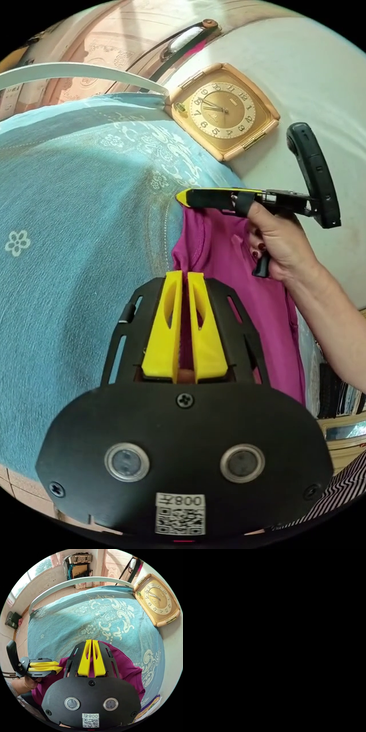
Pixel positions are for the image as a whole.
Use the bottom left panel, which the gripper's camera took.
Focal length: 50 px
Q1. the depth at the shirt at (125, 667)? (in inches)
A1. 6.1 inches

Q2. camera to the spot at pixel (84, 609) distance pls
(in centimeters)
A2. 21.0 centimeters

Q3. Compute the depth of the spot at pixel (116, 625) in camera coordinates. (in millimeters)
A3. 201 millimeters

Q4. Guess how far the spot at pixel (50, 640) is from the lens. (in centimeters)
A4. 18.1 centimeters

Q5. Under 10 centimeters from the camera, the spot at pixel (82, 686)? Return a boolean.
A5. True

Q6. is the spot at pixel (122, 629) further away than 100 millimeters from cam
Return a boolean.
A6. True

